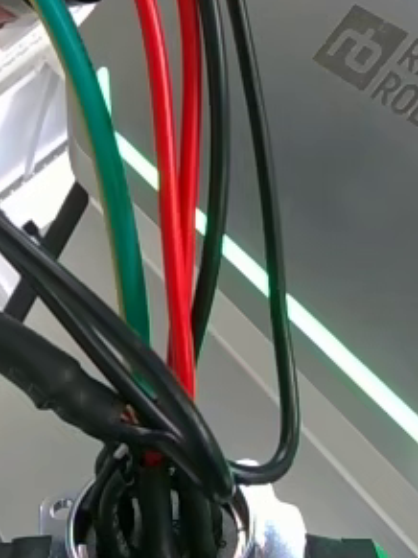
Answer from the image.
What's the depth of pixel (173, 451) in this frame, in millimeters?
100mm.

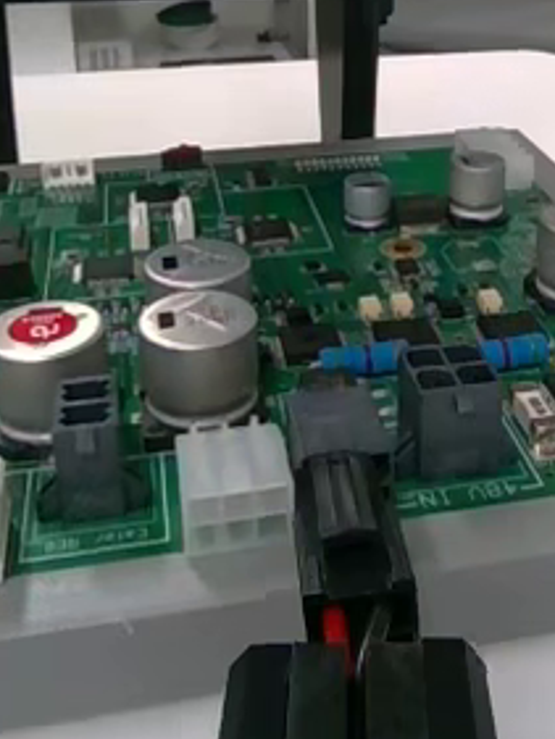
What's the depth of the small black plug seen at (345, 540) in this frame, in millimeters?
122mm.

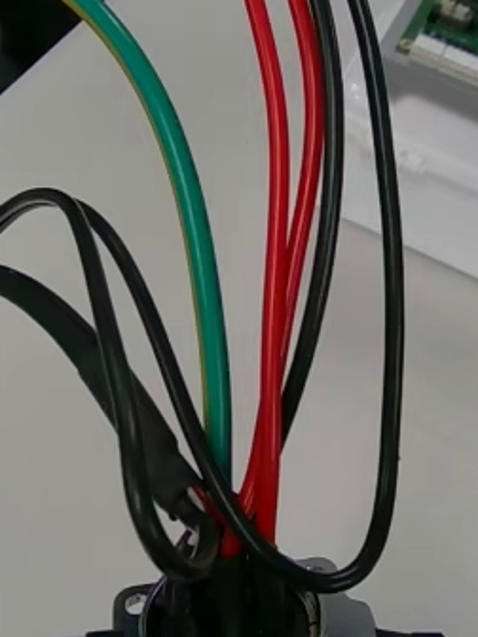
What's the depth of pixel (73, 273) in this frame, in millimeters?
505mm.

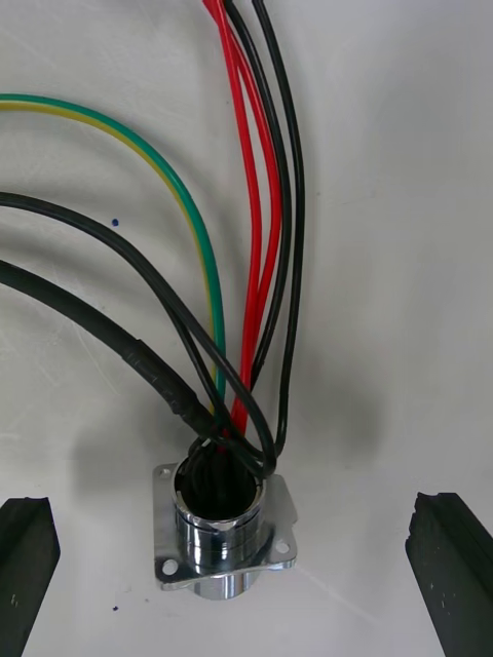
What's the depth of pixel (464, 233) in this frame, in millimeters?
102mm.

